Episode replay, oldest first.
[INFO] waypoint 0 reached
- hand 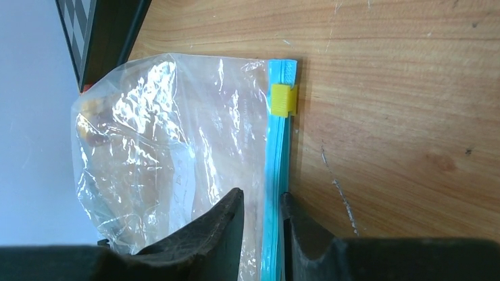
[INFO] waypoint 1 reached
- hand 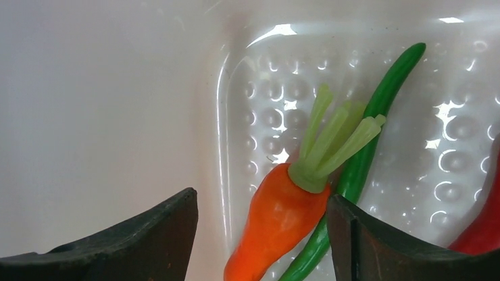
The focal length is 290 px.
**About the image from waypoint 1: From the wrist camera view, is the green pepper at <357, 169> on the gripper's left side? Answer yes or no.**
No

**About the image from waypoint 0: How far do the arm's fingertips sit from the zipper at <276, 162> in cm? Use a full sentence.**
The separation between the fingertips and the zipper at <276, 162> measures 1.9 cm.

